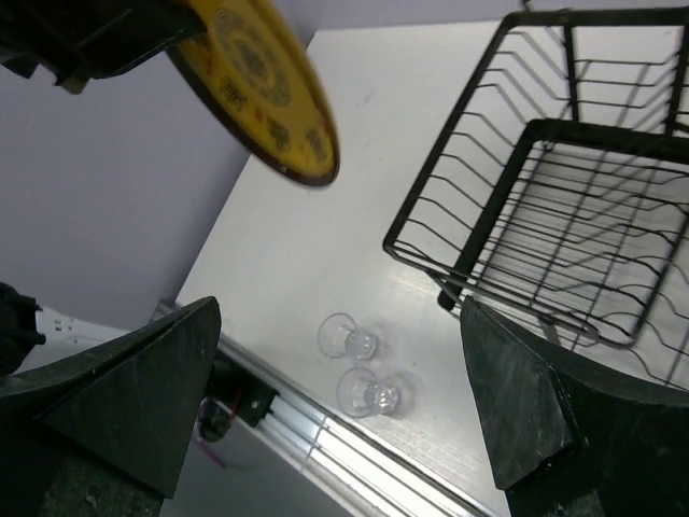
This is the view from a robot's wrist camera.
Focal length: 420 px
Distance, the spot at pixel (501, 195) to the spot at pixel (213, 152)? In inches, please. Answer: 25.2 inches
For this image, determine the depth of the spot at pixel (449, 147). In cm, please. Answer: 68.7 centimetres
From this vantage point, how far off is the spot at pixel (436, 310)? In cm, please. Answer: 60.1 centimetres
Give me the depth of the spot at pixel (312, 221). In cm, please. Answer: 78.4 centimetres
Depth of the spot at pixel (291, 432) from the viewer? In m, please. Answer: 0.646 metres
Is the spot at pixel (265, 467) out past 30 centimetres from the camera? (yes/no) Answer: yes
